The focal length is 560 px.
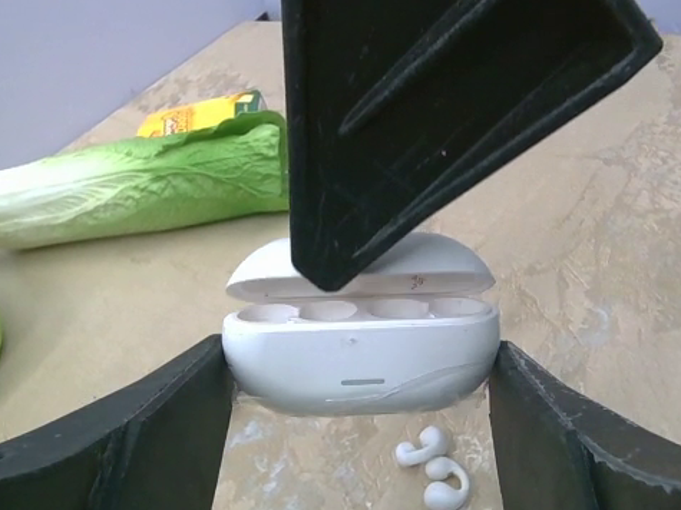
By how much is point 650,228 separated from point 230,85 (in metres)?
0.517

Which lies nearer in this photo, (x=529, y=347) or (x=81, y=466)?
(x=81, y=466)

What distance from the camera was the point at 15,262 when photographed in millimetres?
529

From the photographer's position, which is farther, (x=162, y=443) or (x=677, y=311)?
(x=677, y=311)

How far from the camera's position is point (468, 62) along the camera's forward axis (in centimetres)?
9.6

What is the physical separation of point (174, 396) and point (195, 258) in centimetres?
37.0

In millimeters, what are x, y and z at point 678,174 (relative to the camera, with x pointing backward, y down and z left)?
(-395, -61, -253)

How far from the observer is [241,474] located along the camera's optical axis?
315 mm

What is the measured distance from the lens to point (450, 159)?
0.107 m

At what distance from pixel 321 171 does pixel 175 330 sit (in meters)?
0.331

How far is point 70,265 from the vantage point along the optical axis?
0.504 m

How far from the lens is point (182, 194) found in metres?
0.454

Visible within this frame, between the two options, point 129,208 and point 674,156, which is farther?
point 129,208

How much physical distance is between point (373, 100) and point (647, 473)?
0.073 m

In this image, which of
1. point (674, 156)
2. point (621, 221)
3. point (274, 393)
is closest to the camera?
point (274, 393)

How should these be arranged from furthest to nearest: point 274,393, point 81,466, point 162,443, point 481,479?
point 481,479, point 274,393, point 162,443, point 81,466

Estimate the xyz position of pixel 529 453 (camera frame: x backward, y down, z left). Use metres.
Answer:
(-0.104, 0.039, -0.037)

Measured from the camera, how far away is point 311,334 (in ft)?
0.410

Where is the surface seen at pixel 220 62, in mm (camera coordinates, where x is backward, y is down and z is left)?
(-761, -256, 158)

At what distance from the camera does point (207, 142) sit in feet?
1.497

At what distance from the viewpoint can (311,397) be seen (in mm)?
128

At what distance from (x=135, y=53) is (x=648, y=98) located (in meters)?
0.603

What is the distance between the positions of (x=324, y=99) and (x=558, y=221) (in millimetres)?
329
